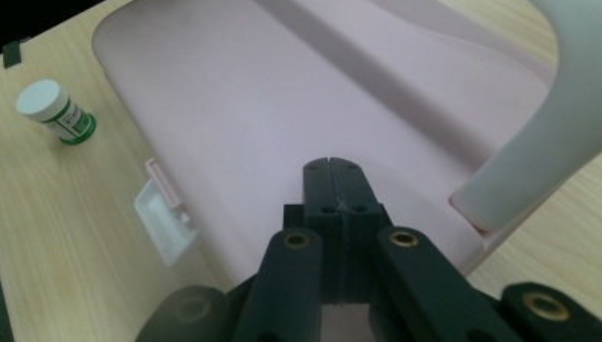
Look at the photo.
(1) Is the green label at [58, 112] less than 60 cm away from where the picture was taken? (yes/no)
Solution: yes
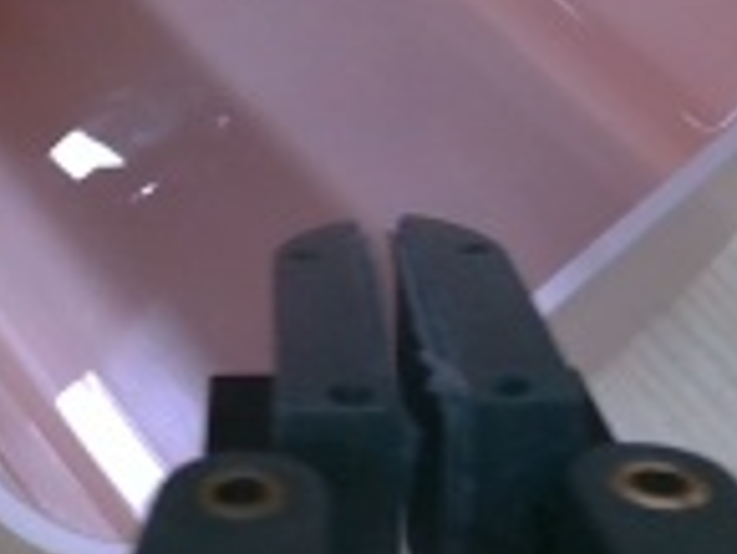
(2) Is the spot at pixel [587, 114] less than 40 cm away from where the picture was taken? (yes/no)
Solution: yes
